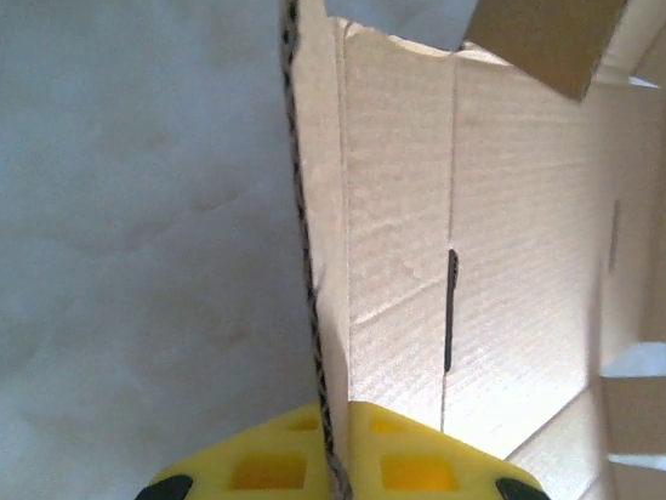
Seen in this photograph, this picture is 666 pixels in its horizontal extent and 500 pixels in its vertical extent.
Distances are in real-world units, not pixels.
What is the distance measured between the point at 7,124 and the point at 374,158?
3.92 inches

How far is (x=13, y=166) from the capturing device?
129 millimetres

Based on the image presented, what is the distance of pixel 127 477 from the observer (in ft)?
0.445

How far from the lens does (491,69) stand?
147 mm

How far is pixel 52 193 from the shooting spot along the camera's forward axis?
5.24 inches

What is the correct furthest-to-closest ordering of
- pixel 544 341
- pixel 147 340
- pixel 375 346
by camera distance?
1. pixel 544 341
2. pixel 147 340
3. pixel 375 346

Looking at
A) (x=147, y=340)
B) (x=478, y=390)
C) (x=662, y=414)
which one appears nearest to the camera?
(x=147, y=340)

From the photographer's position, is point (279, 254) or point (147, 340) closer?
point (147, 340)

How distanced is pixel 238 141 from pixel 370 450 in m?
0.121

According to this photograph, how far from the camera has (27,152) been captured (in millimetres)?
131

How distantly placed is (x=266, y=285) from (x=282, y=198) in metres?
0.032

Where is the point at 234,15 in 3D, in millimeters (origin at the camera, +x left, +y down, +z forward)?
(35, -83, 168)

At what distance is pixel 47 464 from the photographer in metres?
0.126

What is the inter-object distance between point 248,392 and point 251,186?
0.227ft

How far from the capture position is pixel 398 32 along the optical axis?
8.21 inches

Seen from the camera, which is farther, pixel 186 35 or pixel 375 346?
pixel 186 35

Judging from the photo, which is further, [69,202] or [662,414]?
[662,414]

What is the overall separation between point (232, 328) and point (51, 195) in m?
0.065

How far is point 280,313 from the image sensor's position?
0.544 feet

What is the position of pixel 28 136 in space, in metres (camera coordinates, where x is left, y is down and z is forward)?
(0.084, -0.031, 0.131)

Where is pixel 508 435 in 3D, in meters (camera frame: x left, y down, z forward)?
(-0.070, 0.073, 0.187)

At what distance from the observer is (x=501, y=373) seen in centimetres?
17.7
